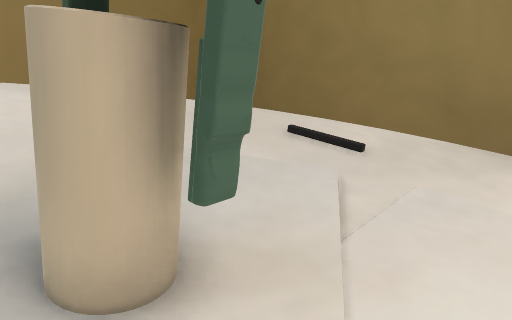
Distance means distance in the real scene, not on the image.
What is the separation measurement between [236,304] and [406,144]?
604 mm

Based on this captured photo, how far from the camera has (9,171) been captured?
344mm

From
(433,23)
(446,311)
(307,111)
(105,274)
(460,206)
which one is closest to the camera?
(105,274)

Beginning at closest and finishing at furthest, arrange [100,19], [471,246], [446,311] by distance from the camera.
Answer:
[100,19] → [446,311] → [471,246]

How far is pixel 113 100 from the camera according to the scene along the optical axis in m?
0.149

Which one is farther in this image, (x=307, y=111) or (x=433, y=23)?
(x=307, y=111)

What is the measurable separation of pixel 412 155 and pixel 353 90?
181.9 centimetres

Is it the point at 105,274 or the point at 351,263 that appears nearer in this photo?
the point at 105,274

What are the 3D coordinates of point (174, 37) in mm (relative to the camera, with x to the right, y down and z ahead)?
(-36, -54, 160)

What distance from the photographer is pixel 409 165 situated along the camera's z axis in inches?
21.78

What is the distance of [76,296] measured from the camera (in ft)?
0.574

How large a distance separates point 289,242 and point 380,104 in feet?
7.085

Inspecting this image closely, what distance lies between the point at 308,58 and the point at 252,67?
2.487m

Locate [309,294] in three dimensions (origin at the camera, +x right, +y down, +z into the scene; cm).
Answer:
(3.1, 7.9, 21.1)

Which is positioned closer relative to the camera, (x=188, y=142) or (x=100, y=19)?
(x=100, y=19)

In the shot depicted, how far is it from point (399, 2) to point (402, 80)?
17.57 inches

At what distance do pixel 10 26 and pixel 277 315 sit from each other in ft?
7.170

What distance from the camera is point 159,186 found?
6.87 inches

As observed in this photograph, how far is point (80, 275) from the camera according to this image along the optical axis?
0.171 metres

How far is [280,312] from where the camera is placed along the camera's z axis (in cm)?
19.4

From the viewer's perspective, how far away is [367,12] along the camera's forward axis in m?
2.214

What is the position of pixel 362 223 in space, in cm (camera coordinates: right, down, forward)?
(9.8, 5.8, 33.1)

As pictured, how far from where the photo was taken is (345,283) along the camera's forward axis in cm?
23.3
